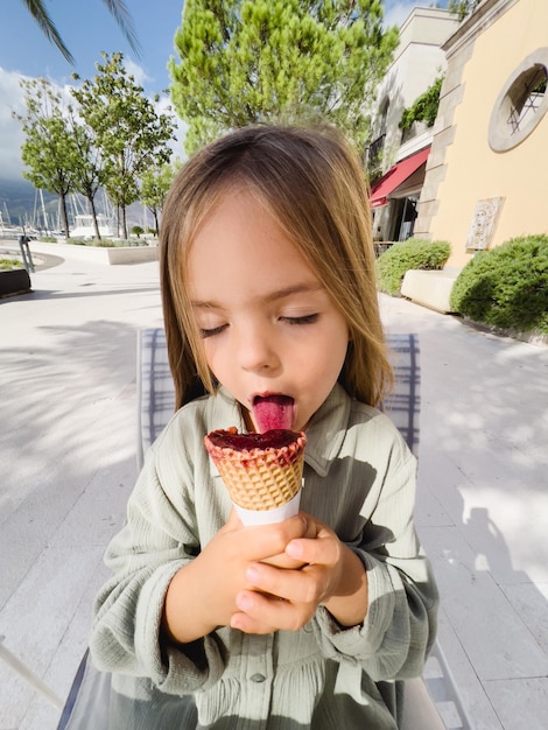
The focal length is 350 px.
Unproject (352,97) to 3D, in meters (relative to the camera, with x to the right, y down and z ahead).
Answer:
(2.82, -9.60, 12.69)

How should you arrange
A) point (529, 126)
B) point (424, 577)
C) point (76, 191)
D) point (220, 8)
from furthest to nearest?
1. point (76, 191)
2. point (220, 8)
3. point (529, 126)
4. point (424, 577)

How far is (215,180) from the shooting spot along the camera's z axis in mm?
800

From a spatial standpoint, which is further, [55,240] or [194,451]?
[55,240]

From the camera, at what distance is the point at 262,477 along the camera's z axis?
1.92ft

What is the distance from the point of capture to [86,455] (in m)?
2.84

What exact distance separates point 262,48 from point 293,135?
552 inches

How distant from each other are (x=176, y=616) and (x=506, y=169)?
884cm

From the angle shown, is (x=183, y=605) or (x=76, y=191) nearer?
(x=183, y=605)

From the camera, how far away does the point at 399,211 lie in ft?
53.4

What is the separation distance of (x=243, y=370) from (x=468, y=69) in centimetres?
1067

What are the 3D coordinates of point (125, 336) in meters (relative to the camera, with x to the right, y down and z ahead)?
(-2.40, -0.46, 5.72)

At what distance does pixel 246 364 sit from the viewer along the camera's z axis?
730 millimetres

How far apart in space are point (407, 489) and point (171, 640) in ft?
2.13

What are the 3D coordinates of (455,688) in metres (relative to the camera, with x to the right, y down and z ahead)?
(0.54, 0.96, 1.05)

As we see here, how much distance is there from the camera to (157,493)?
883mm

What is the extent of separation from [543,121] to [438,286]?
121 inches

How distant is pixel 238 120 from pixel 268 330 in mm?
15506

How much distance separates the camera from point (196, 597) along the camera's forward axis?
2.28 ft

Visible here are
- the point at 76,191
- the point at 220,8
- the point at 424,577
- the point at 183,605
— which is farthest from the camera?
the point at 76,191

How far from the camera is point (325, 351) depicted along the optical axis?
0.78 meters

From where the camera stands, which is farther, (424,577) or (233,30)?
(233,30)

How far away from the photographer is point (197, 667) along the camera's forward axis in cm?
78
